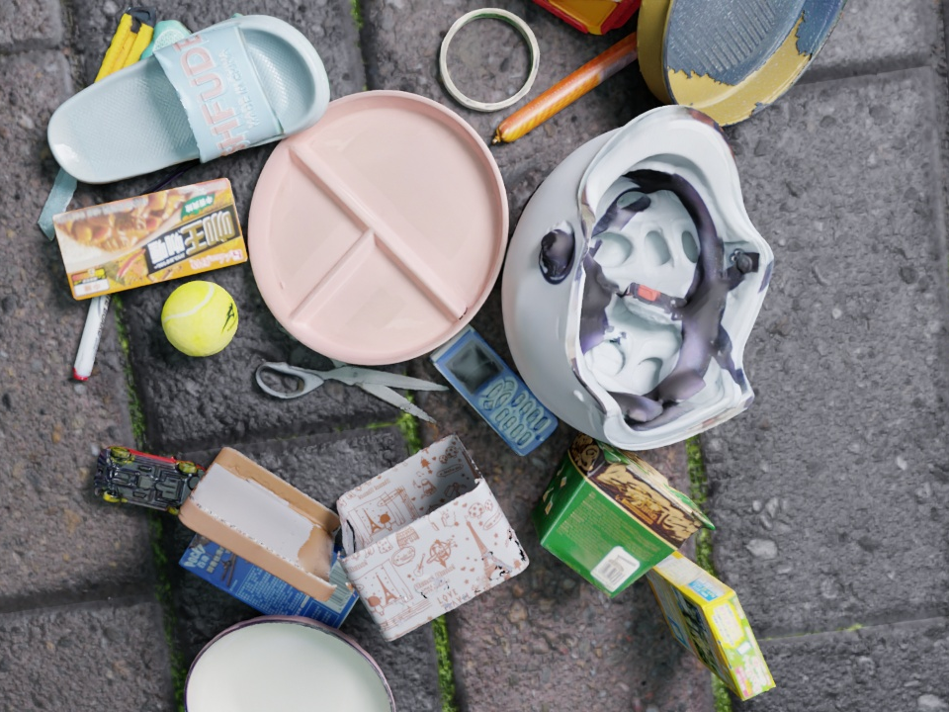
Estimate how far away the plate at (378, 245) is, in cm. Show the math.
Edge pixels: (378, 89), (378, 364)
Real size: about 23.2 cm
Apparent size = 364 - 89 = 275 px
Focal length: about 910 px
Distance from the camera = focal length * real size / apparent size = 910 * 23.2 / 275 = 76.8 cm
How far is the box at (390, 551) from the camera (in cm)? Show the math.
Edge pixels: (178, 518), (460, 439)
Real size: about 24.2 cm
Apparent size = sqrt((460 - 178)^2 + (518 - 439)^2) = 293 px
Distance from the camera = focal length * real size / apparent size = 910 * 24.2 / 293 = 75.2 cm
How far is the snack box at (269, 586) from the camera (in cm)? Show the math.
Edge pixels: (178, 561), (358, 597)
Real size: about 16.8 cm
Apparent size = sqrt((358 - 178)^2 + (597 - 561)^2) = 184 px
Distance from the camera = focal length * real size / apparent size = 910 * 16.8 / 184 = 83.1 cm
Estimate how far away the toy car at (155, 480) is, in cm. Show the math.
Edge pixels: (96, 460), (199, 482)
Real size: about 9.4 cm
Apparent size = sqrt((199 - 96)^2 + (482 - 460)^2) = 105 px
Distance from the camera = focal length * real size / apparent size = 910 * 9.4 / 105 = 81.5 cm
